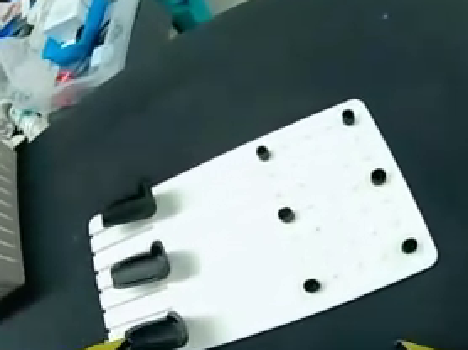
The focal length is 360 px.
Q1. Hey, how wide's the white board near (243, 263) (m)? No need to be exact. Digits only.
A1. 0.16

